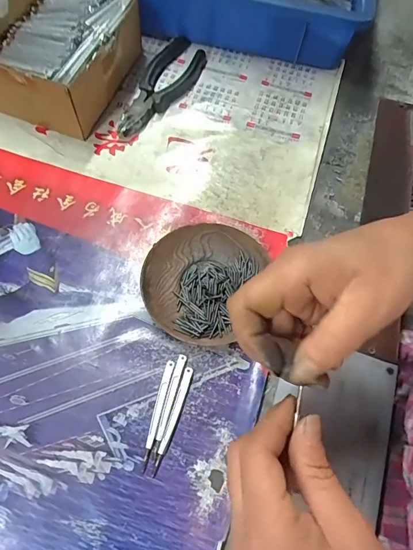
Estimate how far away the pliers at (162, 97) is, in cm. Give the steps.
Edges: (118, 136), (204, 51)
Actual span across the view ≈ 14.1 cm
Span in the image = √((204 − 118)² + (136 − 51)²) = 121 px
Focal length ≈ 380 px
Depth = focal length × actual span ÷ span in the image = 380 × 14.1 ÷ 121 = 44.3 cm
